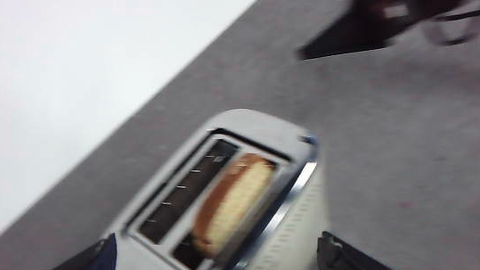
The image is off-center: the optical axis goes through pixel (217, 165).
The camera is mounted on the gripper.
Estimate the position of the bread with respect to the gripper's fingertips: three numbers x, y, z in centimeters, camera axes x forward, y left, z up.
(25.2, -2.6, 1.3)

